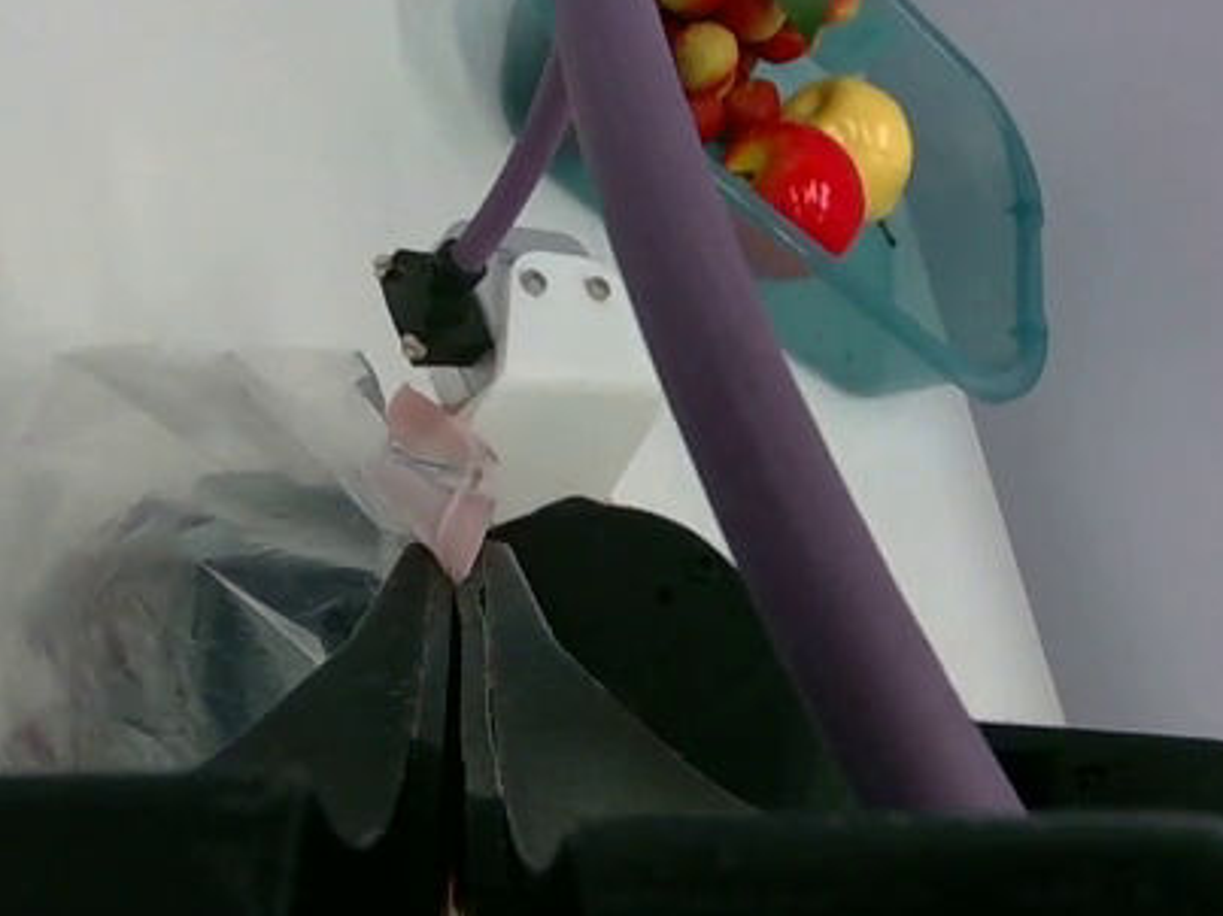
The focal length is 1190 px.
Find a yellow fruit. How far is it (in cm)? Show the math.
Position in the image: (863, 116)
Edge pixels: (819, 81), (903, 185)
Apparent size = √((903 − 819)² + (185 − 81)²) = 134 px
Actual size ≈ 7.6 cm
Depth = focal length × actual size / apparent size = 1190 × 7.6 / 134 = 67.5 cm
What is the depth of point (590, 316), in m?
0.233
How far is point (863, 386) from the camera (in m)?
0.670
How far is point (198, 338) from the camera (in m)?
0.449
